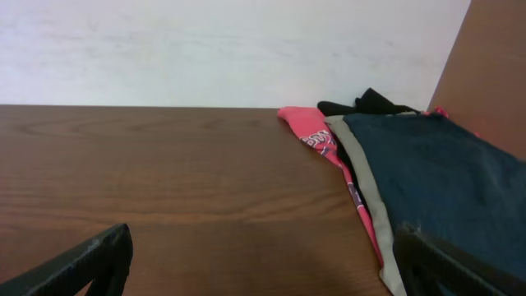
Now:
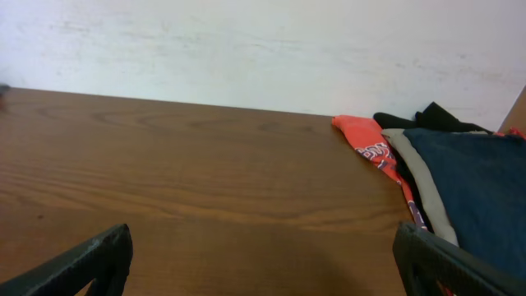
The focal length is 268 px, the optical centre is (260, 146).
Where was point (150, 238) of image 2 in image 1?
hidden
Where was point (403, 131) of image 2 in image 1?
[342, 117]
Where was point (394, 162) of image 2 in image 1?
[335, 147]
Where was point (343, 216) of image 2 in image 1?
[287, 205]
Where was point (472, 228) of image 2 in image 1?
[400, 200]
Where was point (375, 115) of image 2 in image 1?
[318, 104]
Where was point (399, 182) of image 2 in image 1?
[340, 166]
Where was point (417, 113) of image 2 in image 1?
[357, 99]
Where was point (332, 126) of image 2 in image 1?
[278, 118]
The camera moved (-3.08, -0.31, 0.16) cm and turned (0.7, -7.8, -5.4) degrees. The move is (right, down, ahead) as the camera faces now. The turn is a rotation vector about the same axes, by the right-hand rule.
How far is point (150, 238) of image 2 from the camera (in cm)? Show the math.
In image 1: hidden, so can't triangulate
Estimated depth ≈ 29.0 cm
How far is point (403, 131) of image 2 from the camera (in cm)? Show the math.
In image 1: (342, 117)
Lens distortion: small
With the camera's turn undone = (342, 117) rotated by (-0.7, 7.8, 5.4) degrees = (386, 129)
Shift in x = 386 − 403 = -17 px
Pixels from centre = 386 − 260 = 126 px
Depth = (focal length × move right − pixels from centre × move ahead) / shift = (268 × (-3.08) − 126 × 0.16) / (-17) = (-825.44 − 20.16) / (-17) = -845.6 / (-17) = 49.7 cm
